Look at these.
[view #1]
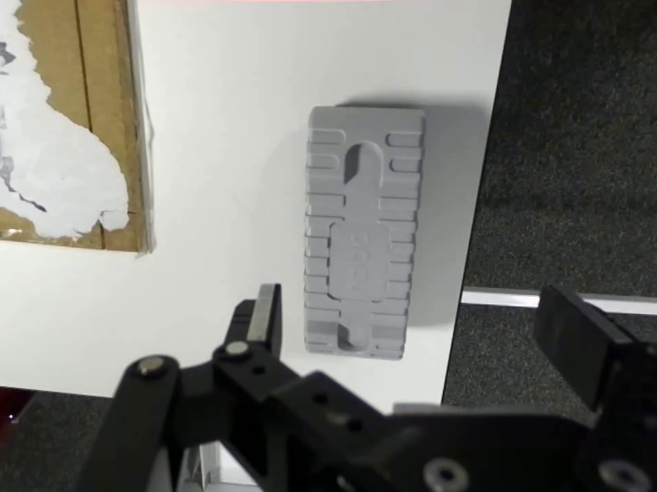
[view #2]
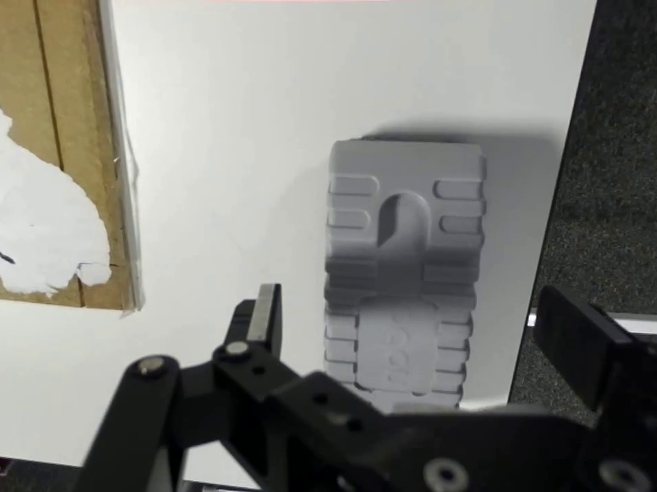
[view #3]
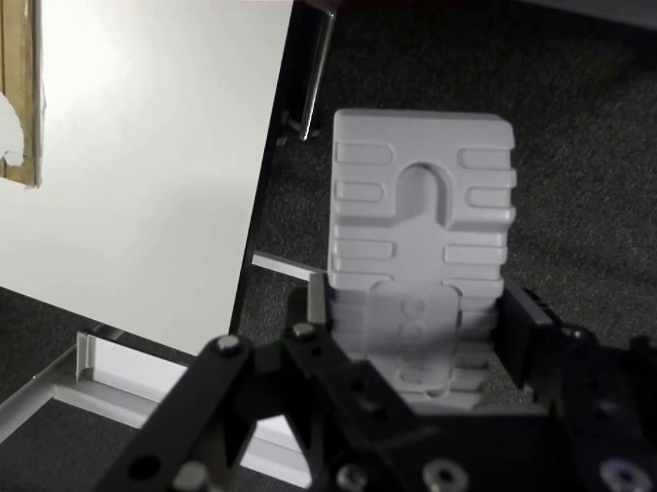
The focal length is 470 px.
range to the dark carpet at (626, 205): 101 cm
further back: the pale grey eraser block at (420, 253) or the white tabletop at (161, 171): The white tabletop
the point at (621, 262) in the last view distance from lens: 106 cm
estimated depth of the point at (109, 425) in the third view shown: 160 cm
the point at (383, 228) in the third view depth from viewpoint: 15 cm
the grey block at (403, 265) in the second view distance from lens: 16 cm
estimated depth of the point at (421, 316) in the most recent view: 15 cm
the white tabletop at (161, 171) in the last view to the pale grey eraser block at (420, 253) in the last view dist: 29 cm
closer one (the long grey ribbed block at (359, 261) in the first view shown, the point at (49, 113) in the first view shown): The long grey ribbed block at (359, 261) in the first view shown
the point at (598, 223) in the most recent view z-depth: 103 cm
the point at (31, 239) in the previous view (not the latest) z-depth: 23 cm
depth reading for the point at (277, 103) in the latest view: 34 cm
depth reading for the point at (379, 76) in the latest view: 101 cm
